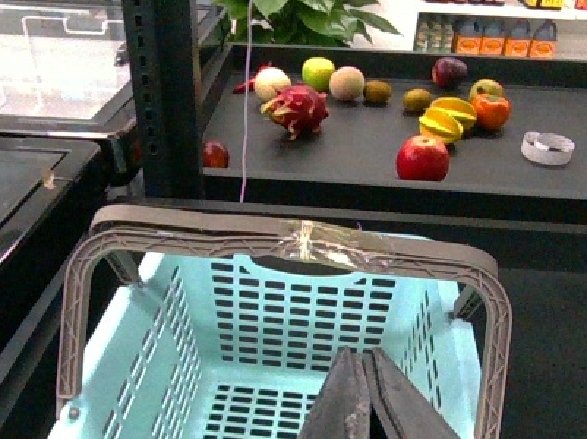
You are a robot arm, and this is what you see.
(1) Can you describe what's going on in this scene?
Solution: An empty-looking light turquoise basket sits in the foreground, with dark gripper fingers reaching in from the bottom edge. Behind it, assorted fruit and a roll of tape lie on a dark surface. Green leaves and a shelf of bottles are visible in the background.
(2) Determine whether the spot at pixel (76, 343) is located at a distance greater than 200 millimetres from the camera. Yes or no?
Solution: yes
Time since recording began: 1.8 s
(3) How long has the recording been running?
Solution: The recording has been running for 1.8 seconds.
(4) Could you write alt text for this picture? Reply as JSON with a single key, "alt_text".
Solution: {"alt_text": "A pale turquoise slatted basket with a raised brown handle, in front of a dark surface scattered with colorful fruit."}
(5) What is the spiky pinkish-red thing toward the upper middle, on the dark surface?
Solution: A dragon fruit
